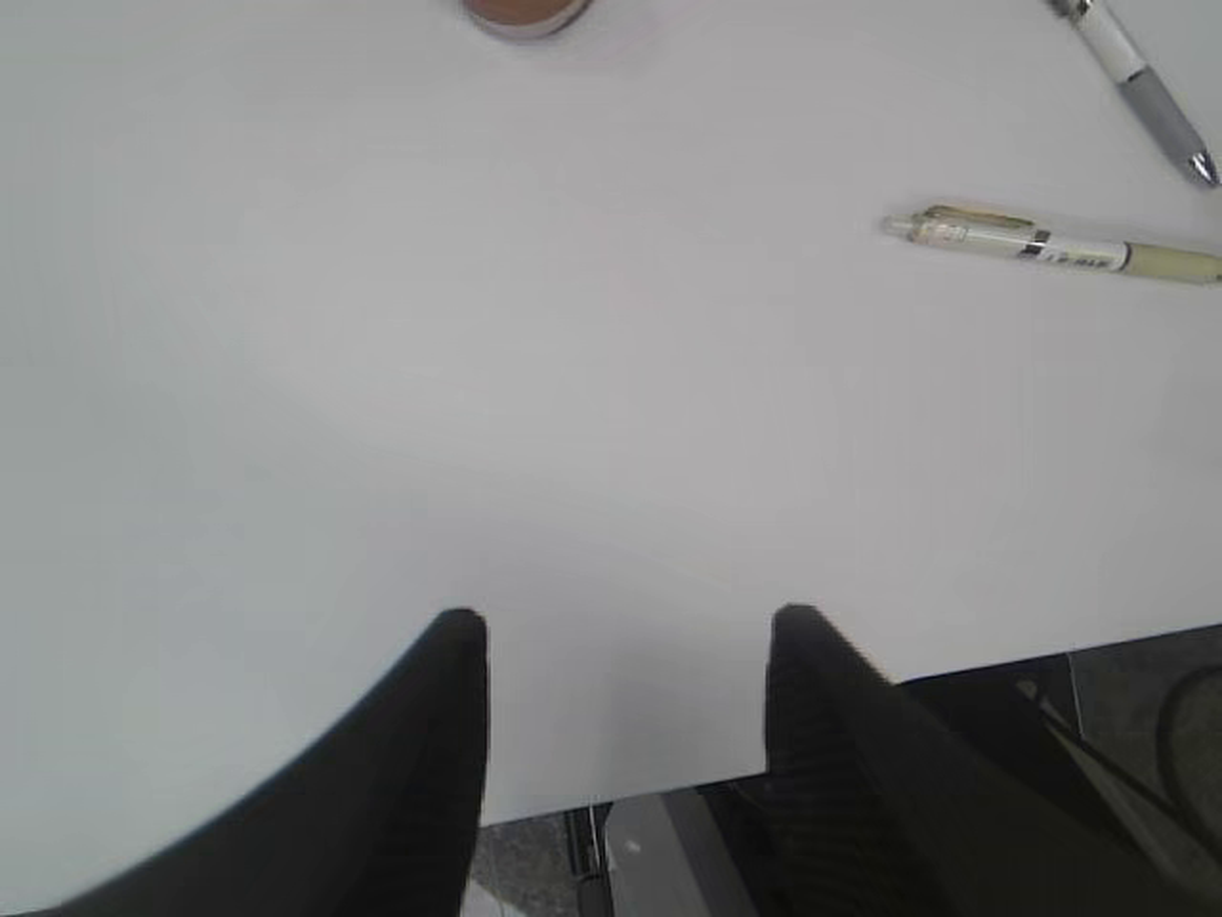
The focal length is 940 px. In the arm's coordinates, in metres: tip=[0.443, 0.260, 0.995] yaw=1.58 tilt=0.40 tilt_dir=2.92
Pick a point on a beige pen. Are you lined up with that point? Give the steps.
Beige pen: at (944, 228)
Where the gripper would land: (559, 526)
Gap right in the picture ≈ 0.143 m
Gap up in the picture ≈ 0.115 m
Picture right, in the arm's axes = (cos(yaw), sin(yaw)) = (cos(1.58), sin(1.58)) = (-0.009, 1.000)
Picture up, in the arm's axes = (-sin(yaw), cos(yaw)) = (-1.000, -0.009)
Move = gap right × picture right + gap up × picture up = 0.143 × (-0.009, 1.000) + 0.115 × (-1.000, -0.009) = (-0.116, 0.142) m
New position = tip + move = (0.443, 0.260) + (-0.116, 0.142) = (0.327, 0.402) m
Length of the move = √((-0.116)² + 0.142²) = 0.183 m
Lined up (within 0.02 m)? 0.183 ≥ 0.02, so no
